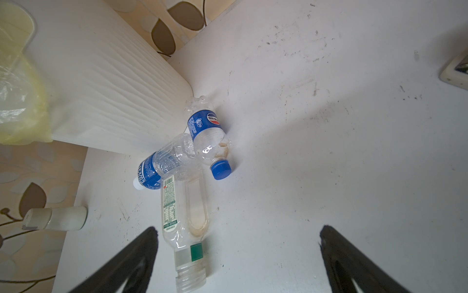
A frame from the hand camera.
If someone slid the green-and-white label seen at (x=169, y=223) over to the blue label seen at (x=203, y=120), would it travel up or down in the frame?
Up.
Is the white cap seen at (x=137, y=184) to the left of the robot's fingers? Return a boolean.
True
Please determine whether the blue cap seen at (x=220, y=168) exceeds 9 inches in straight-line distance from the gripper's fingertips. Return a boolean.
False
